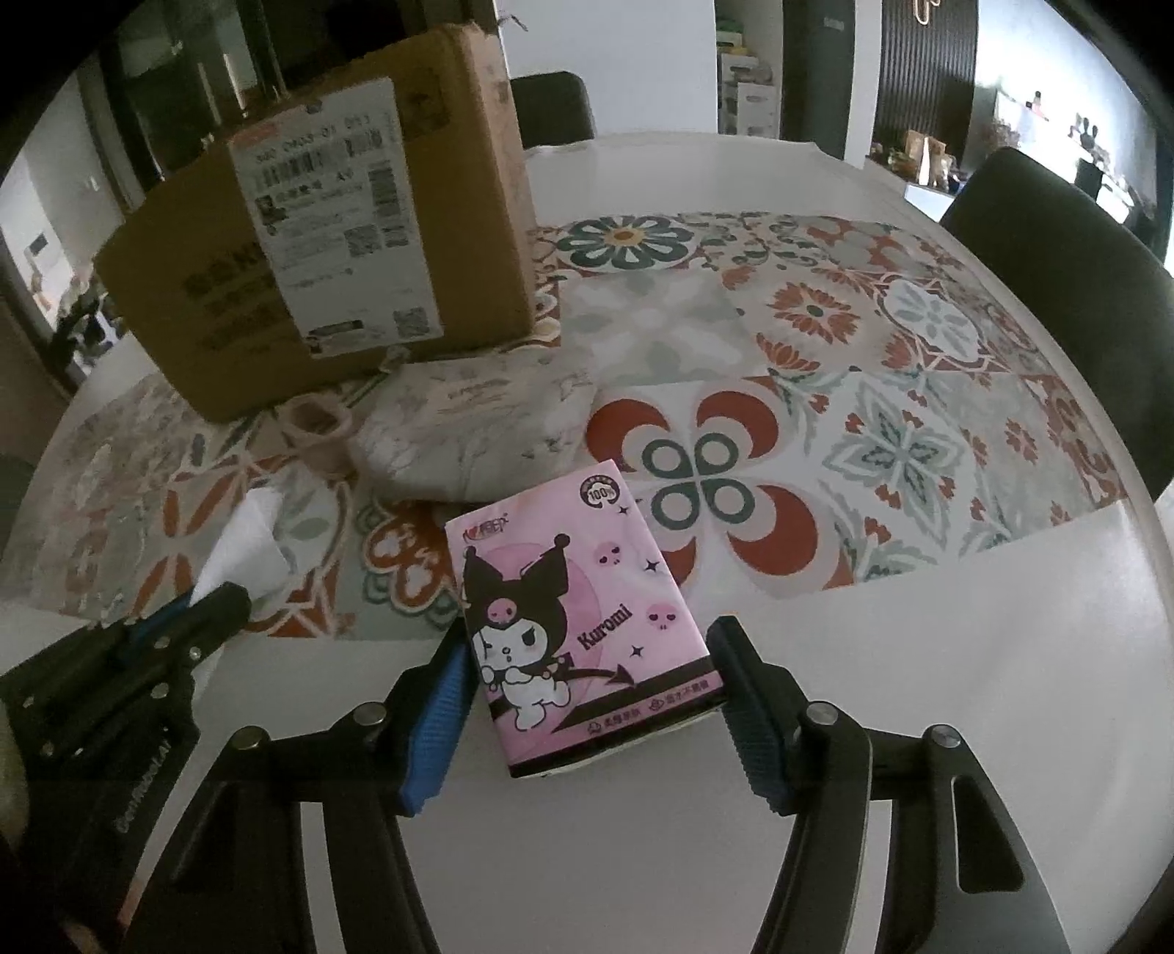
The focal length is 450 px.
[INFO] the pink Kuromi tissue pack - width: 2 inches
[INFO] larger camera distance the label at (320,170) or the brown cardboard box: the brown cardboard box
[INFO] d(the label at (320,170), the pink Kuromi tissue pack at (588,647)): 8 inches
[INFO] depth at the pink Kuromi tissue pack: 4 inches
